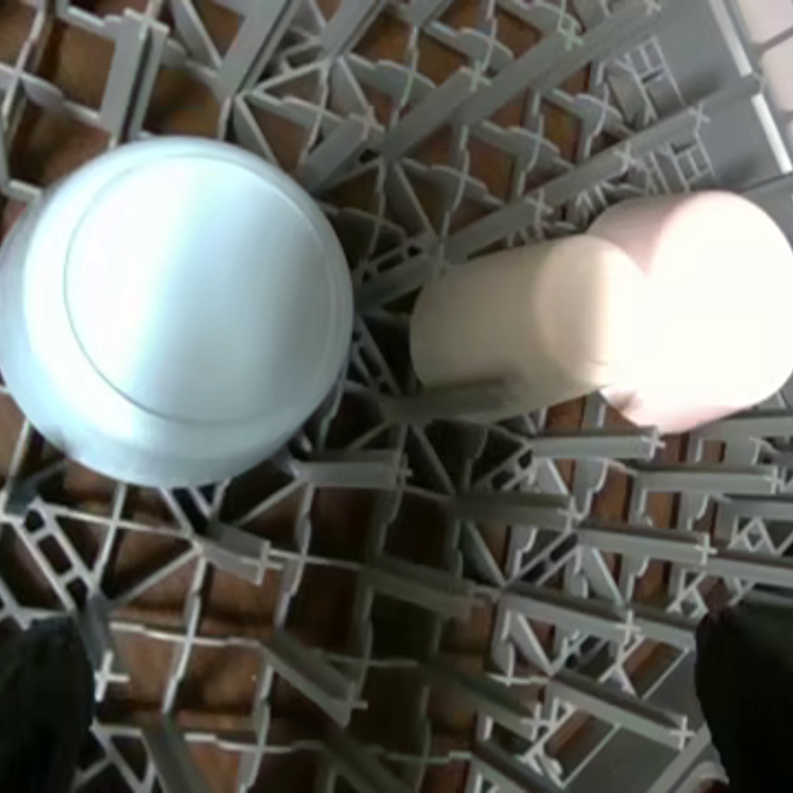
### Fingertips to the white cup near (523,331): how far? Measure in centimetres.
18.8 cm.

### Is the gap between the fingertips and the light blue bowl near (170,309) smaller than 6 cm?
No.

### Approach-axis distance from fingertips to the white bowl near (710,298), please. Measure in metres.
0.227 m.

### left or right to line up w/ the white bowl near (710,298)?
Right.

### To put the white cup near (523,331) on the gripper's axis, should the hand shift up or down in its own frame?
Down.

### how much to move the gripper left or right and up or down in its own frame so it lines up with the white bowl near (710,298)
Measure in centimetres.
Right: 14.1 cm / down: 2.5 cm.

